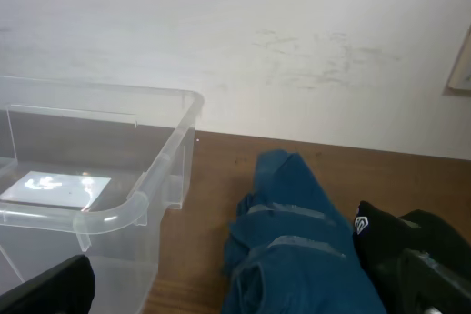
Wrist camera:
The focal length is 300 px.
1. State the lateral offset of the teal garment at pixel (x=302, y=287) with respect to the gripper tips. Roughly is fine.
right 46 mm
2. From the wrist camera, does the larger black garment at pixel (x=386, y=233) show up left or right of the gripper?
right
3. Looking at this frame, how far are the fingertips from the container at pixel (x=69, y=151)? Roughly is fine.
445 mm
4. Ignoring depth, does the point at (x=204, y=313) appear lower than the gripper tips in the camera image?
yes
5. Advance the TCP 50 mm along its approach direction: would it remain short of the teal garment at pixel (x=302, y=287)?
yes
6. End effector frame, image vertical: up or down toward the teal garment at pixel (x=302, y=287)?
down
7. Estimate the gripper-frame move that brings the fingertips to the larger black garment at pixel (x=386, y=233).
right 158 mm, down 122 mm, forward 177 mm
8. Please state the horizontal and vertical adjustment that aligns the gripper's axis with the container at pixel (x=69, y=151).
left 258 mm, down 102 mm
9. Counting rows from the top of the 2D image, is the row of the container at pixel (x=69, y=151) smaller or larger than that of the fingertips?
smaller
